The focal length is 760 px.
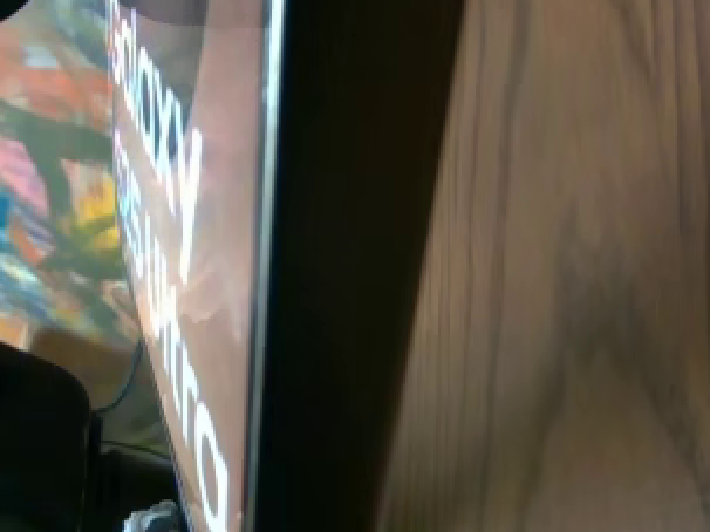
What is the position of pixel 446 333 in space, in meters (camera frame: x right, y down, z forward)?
(0.034, 0.027, 0.315)

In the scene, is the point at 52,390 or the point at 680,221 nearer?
the point at 680,221

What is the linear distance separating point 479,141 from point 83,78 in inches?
28.08

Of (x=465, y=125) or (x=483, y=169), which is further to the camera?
(x=465, y=125)

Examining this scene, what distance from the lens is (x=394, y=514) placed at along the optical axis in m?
0.300

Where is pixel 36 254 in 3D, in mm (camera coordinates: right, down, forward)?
(-575, -22, 1300)

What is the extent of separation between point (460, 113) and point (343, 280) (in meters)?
0.337

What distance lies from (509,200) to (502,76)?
0.225 feet

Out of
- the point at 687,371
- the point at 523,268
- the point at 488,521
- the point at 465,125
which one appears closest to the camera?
the point at 687,371

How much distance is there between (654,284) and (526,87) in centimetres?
12.2

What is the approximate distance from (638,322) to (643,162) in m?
0.054

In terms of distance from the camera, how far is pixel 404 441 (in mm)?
312

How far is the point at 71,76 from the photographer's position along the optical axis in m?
0.910

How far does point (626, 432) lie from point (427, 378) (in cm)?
9.9

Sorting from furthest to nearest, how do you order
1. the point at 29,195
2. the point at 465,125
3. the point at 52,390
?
the point at 29,195
the point at 465,125
the point at 52,390

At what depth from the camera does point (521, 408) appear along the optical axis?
264 mm

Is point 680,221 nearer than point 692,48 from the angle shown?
Yes

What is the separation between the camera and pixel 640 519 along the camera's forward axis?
213mm

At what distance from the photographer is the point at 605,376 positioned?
0.240 metres

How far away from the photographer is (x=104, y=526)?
12.41 inches

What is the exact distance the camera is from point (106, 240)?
1242 mm

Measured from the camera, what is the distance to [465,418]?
0.287m

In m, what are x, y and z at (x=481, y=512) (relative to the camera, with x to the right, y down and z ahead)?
(0.040, 0.081, 0.261)
